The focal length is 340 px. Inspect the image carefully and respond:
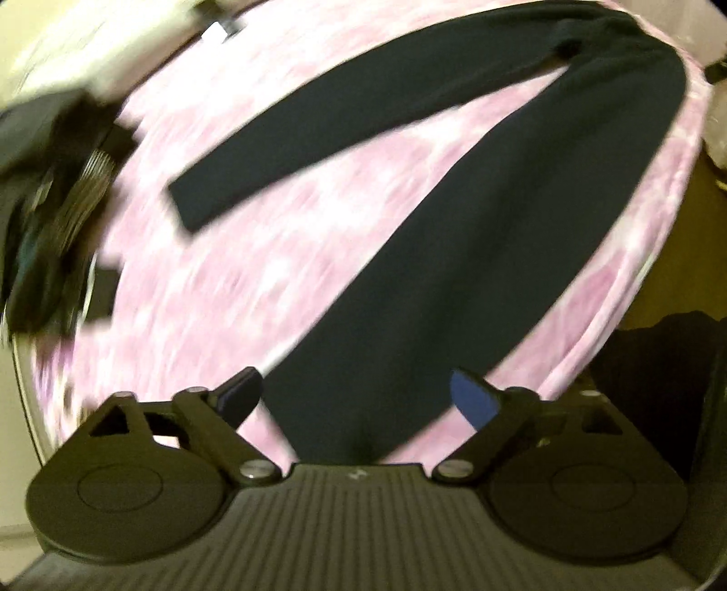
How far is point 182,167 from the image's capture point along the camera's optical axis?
406 millimetres

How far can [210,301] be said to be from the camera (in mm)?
326

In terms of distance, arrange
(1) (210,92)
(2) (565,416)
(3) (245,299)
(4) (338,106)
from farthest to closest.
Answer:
(1) (210,92) > (4) (338,106) > (3) (245,299) > (2) (565,416)

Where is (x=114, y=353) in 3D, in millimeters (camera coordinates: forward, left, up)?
(333, 302, -77)

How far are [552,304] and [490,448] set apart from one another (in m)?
0.224

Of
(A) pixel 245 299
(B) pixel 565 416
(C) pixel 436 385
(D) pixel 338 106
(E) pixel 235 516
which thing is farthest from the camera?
(D) pixel 338 106

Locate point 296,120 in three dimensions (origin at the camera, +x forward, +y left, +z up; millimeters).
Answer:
(388, 80, 216)

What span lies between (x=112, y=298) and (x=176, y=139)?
25.9 centimetres

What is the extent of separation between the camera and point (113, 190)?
431 millimetres

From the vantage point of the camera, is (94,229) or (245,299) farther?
(94,229)

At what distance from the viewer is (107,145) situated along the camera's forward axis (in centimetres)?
41.0

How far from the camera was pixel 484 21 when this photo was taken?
1.341ft

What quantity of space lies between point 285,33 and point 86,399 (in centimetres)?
67.7

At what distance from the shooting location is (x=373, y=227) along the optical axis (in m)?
0.318

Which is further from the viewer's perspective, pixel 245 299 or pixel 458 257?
pixel 245 299

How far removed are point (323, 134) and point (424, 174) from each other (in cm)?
13.4

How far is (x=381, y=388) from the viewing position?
0.255 m

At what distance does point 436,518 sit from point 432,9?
0.690 m

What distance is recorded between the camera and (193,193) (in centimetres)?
38.1

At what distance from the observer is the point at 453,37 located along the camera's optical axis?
0.404m

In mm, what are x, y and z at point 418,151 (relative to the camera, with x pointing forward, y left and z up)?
(340, -63, 150)

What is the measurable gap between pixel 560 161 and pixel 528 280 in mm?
140
